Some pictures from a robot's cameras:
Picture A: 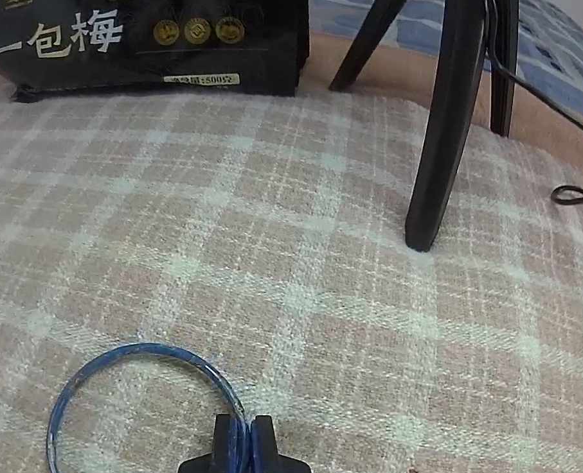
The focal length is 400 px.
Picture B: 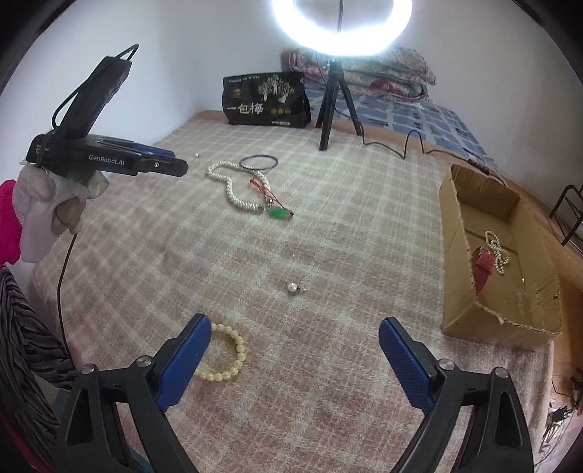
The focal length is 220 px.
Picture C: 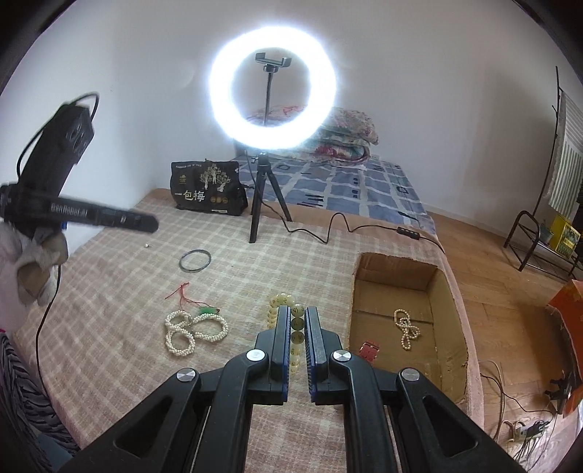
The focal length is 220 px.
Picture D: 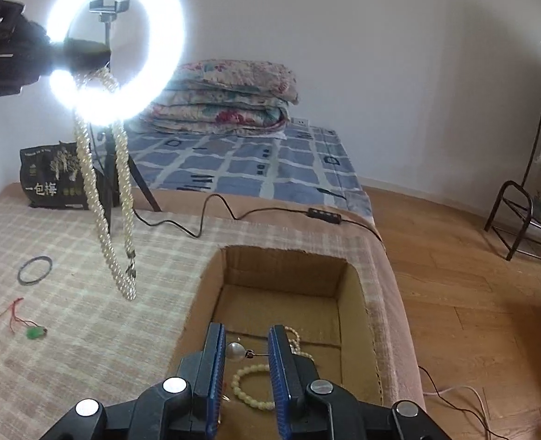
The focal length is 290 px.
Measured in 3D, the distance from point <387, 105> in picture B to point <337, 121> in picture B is four hundred ninety-three millimetres.
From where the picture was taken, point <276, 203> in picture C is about six hundred fifty-nine millimetres away.
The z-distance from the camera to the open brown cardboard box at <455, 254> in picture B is one hundred ninety-five millimetres.
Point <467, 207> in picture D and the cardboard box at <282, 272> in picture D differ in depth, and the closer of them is the cardboard box at <282, 272> in picture D.
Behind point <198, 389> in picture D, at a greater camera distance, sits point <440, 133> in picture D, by one thousand three hundred eighty-eight millimetres.
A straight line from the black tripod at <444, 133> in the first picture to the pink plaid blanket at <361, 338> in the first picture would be ninety-three millimetres long.
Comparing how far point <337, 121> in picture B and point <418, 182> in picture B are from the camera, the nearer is point <418, 182> in picture B.
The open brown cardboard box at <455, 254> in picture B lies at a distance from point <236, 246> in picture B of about two hundred forty-seven millimetres.
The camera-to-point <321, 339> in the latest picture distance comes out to three hundred five millimetres.
